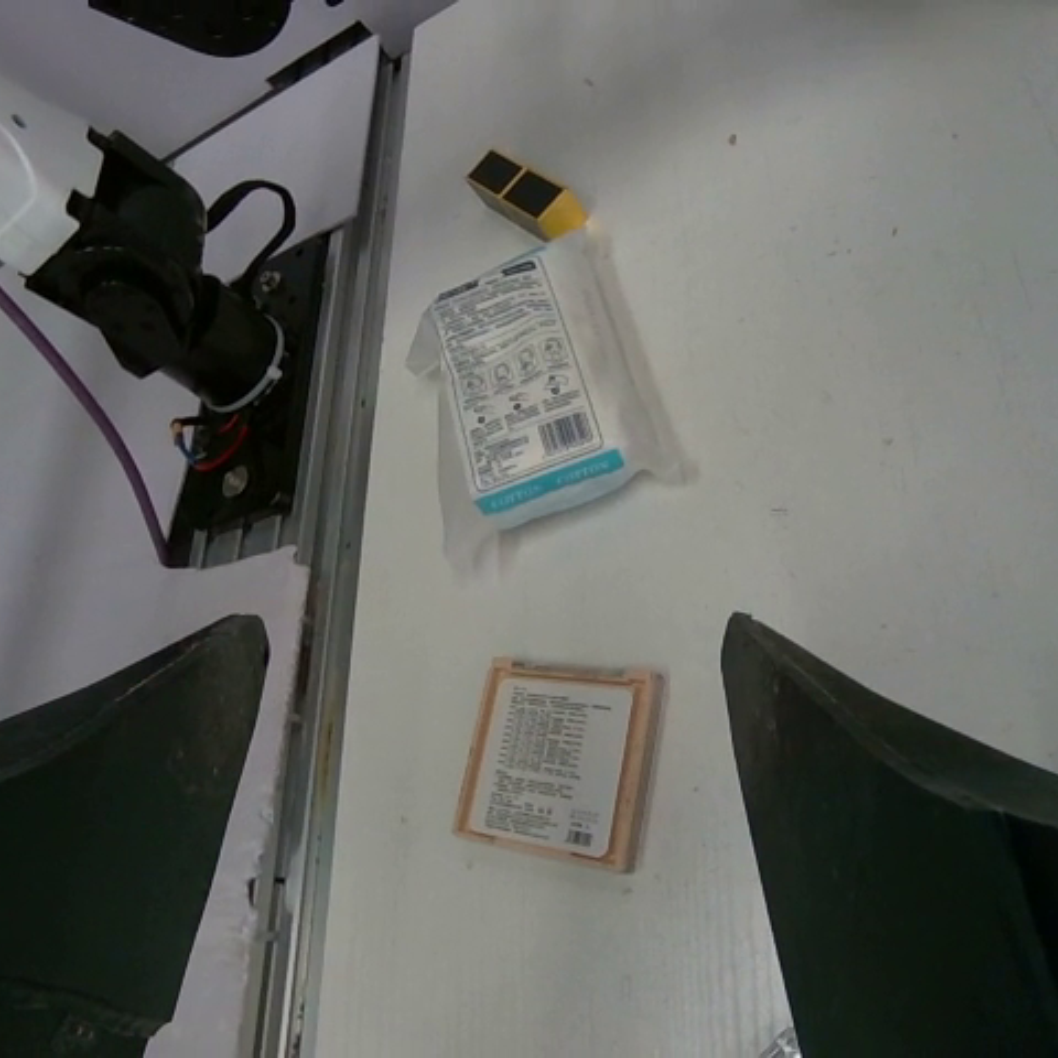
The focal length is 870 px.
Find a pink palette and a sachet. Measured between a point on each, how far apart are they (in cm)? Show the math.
Pink palette: pixel (563, 761), depth ≈ 31.2 cm
Sachet: pixel (530, 406), depth ≈ 34.5 cm
Gap in the image plane ≈ 13.4 cm
Depth gap = 34.5 − 31.2 = 3.3 cm
Total distance = √(gap in the image plane² + depth gap²) = √(13.4² + 3.3²) = 13.8 cm
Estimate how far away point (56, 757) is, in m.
0.09
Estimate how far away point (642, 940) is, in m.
0.28
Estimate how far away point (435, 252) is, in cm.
49.4
